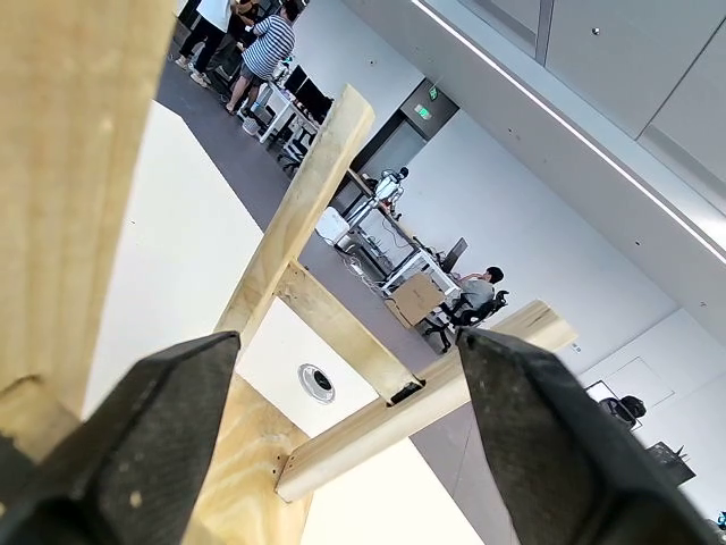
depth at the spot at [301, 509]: 24 cm
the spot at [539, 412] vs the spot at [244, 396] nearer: the spot at [539, 412]
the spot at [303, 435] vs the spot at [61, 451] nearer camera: the spot at [61, 451]
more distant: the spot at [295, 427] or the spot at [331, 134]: the spot at [295, 427]
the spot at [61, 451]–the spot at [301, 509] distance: 23 cm
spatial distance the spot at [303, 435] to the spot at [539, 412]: 26 cm
